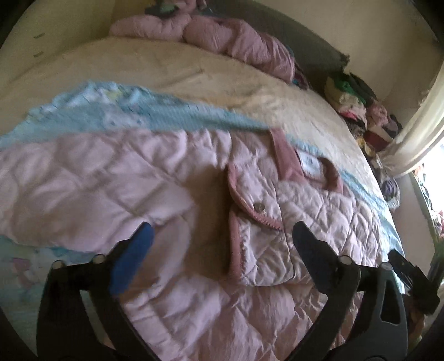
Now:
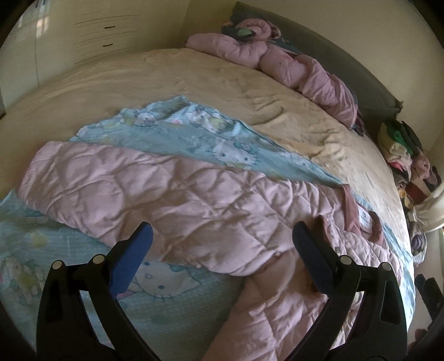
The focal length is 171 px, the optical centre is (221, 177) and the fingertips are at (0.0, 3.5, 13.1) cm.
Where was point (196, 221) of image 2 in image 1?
[59, 195]
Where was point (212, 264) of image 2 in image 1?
[65, 239]
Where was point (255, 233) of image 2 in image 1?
[119, 198]
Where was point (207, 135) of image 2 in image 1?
[97, 107]
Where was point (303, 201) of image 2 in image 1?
[203, 151]
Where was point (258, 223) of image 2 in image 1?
[123, 185]
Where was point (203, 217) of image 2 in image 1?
[66, 189]
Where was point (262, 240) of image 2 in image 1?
[127, 205]
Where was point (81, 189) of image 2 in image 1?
out of view
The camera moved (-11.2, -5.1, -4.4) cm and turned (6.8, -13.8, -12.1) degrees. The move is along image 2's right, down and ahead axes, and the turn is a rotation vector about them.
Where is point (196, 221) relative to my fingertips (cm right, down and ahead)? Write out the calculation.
Match in image 1: (59, 195)
Lens distortion: too large to triangulate
Depth by eye ≈ 19.8 cm
Right of the camera ≈ -3.0 cm
Down from the camera ≈ 5.3 cm
From the fingertips = (right, down, depth) − fingertips = (-3.0, 5.3, 19.8) − (0.0, 3.5, 13.1) = (-3.0, 1.8, 6.7) cm
Would closing now pinch that exact spot? no
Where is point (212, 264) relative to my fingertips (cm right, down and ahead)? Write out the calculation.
Match in image 1: (65, 239)
Lens distortion: too large to triangulate
Depth by eye ≈ 16.4 cm
Right of the camera ≈ -1.0 cm
Down from the camera ≈ 9.3 cm
From the fingertips = (right, down, depth) − fingertips = (-1.0, 9.3, 16.4) − (0.0, 3.5, 13.1) = (-1.0, 5.8, 3.3) cm
Would closing now pinch that exact spot? no
